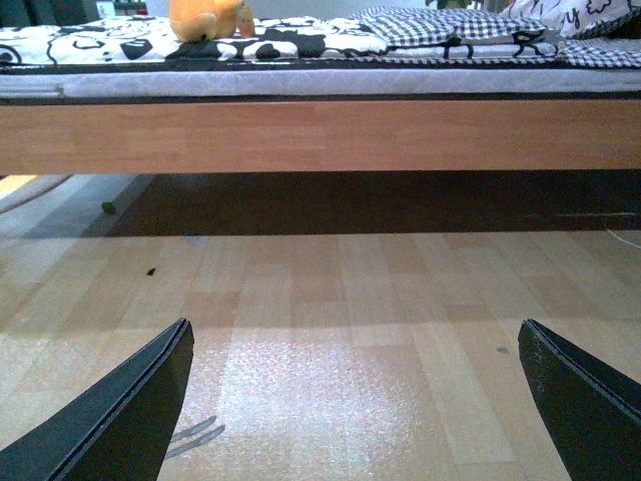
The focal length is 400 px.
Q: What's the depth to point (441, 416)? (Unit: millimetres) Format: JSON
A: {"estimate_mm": 691}
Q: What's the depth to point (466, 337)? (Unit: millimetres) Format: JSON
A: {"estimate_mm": 868}
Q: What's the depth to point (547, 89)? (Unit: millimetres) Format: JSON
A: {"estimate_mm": 929}
